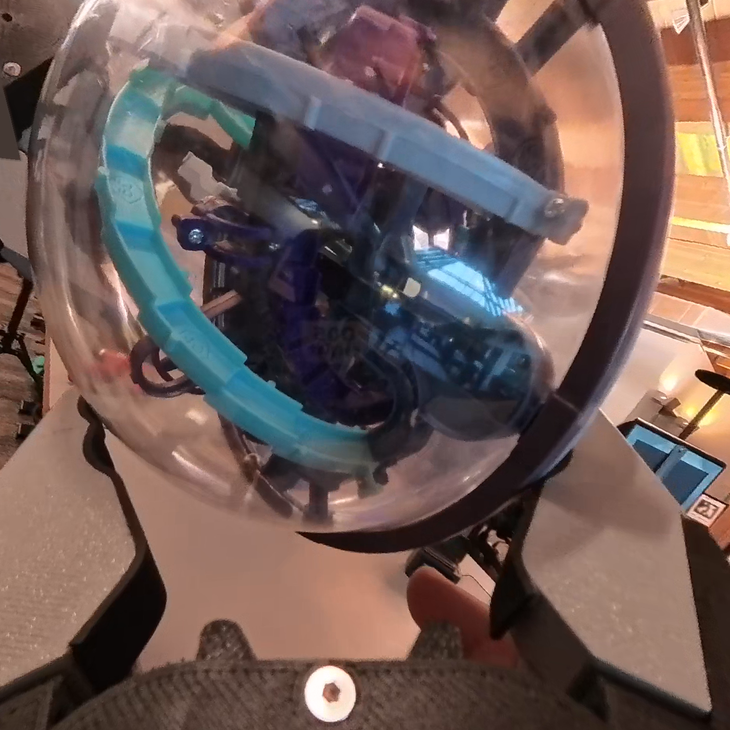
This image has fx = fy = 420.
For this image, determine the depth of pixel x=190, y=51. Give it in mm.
72
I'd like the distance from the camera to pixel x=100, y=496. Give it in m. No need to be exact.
0.08
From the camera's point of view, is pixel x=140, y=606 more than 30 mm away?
yes
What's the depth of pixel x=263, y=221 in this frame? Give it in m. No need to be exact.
0.08
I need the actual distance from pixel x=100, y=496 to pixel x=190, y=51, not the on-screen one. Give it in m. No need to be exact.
0.08
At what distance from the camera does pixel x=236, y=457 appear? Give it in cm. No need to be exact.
9
